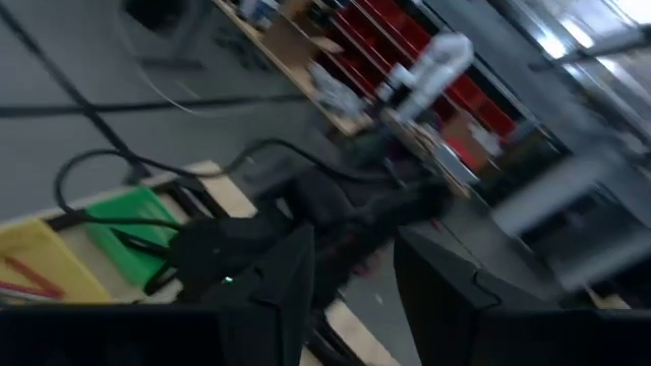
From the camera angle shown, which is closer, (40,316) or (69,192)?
(40,316)

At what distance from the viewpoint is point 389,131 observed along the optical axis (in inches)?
87.62

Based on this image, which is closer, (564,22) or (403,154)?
(403,154)

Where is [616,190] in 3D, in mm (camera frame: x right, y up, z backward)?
(3961, -66, -4457)

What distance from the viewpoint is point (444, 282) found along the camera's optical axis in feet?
0.230

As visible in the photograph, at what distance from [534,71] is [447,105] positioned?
4.855ft

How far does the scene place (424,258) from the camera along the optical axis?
80mm

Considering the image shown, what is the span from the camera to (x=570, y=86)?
4.141 meters

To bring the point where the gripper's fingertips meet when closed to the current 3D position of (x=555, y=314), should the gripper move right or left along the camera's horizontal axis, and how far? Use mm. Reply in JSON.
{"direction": "right", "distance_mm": 19}

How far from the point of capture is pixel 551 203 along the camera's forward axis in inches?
197.18

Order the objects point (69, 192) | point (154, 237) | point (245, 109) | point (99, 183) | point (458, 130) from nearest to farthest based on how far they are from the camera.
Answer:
point (154, 237) → point (69, 192) → point (99, 183) → point (458, 130) → point (245, 109)

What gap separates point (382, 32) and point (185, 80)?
2.414 meters

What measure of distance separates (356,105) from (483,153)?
1161 millimetres

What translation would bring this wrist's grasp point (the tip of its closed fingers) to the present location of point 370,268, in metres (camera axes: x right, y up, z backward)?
(0.341, -0.657, -2.570)

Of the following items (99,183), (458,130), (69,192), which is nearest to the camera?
(69,192)

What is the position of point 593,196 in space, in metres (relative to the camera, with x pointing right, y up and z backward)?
(3.951, -0.162, -4.837)

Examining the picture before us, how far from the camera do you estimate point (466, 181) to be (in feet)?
6.877

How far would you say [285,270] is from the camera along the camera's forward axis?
0.237ft

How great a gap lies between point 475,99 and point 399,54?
1.175 m

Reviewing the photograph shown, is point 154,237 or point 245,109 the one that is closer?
point 154,237

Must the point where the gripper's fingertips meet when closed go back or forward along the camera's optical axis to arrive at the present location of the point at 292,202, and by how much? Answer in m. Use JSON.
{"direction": "forward", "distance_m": 0.215}

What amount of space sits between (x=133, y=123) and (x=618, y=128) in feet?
17.374

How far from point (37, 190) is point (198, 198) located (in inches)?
44.12

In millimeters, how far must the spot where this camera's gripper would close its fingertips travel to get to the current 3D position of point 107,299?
470

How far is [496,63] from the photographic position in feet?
13.898

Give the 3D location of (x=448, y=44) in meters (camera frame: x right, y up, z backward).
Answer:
(0.739, 0.869, -2.007)

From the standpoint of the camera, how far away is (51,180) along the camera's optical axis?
1.429 m
